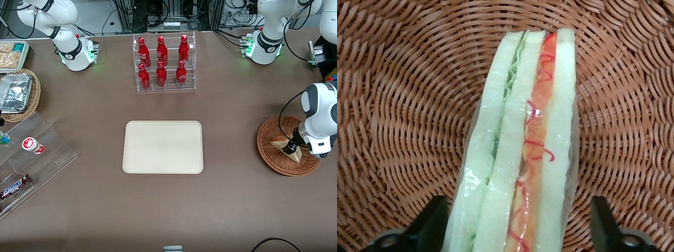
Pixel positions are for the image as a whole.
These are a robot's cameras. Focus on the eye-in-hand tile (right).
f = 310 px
The end effector reaches the sandwich seen at 521,151 with its fingertips after moving 2 mm right, 35 mm up and 14 mm back.
In the gripper's forward direction, the gap from the tips to the basket seen at 385,73 measures 79 mm.
Aiming the tool tip at the basket seen at 385,73 without moving forward requires 108 mm left and 67 mm up.
